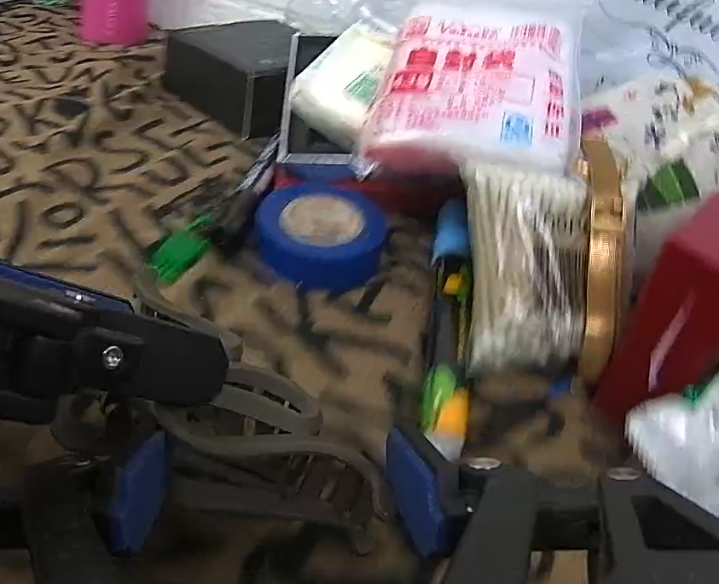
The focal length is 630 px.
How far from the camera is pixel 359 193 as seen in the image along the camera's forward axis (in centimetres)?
29.7

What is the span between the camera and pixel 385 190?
0.30 metres

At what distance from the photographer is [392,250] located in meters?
0.29

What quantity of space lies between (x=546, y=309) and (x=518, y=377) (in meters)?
0.03

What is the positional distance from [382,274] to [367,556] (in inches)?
5.21

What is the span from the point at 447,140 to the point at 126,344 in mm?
172

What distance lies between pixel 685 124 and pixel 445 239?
0.12 meters

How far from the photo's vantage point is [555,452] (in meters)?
0.21

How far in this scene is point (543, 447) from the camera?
0.695ft

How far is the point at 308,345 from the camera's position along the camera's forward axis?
0.24 m

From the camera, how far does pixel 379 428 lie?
20.9 cm

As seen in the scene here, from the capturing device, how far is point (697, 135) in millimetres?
252

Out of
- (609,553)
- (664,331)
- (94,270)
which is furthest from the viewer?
(94,270)

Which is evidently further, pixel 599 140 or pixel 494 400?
pixel 599 140

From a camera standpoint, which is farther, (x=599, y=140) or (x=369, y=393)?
(x=599, y=140)

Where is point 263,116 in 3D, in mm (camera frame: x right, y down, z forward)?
(-55, -103, 361)

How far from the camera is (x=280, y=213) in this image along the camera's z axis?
27.4cm

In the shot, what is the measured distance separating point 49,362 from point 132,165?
23.8 centimetres

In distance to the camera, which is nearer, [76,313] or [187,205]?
[76,313]

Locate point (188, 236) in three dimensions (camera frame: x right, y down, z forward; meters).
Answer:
(-0.076, -0.025, 0.274)

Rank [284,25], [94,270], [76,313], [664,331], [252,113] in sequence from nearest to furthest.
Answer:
[76,313] < [664,331] < [94,270] < [252,113] < [284,25]

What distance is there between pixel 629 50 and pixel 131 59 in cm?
34.0

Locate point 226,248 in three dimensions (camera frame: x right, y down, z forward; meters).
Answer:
(-0.058, -0.019, 0.271)
